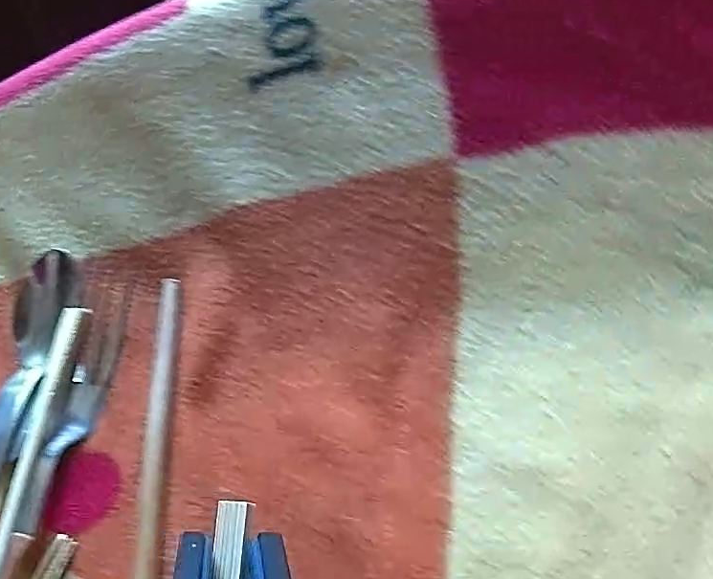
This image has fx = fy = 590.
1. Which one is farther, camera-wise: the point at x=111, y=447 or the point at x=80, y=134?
point at x=80, y=134
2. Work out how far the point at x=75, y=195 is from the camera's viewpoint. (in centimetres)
20.6
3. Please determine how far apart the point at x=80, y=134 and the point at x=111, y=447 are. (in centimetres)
12.2
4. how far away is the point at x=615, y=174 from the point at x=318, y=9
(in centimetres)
10.5
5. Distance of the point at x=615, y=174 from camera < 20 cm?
yes
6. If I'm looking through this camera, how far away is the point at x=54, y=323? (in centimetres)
17.8
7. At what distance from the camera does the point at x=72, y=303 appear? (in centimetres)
18.2
